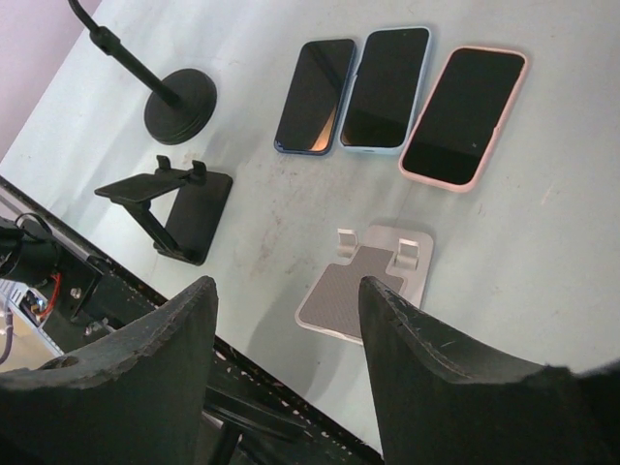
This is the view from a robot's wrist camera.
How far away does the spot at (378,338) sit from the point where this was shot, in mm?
113
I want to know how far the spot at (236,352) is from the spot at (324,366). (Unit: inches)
3.8
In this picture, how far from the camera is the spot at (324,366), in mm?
398
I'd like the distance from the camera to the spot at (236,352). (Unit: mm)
436
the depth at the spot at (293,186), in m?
0.468
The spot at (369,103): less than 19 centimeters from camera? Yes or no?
No
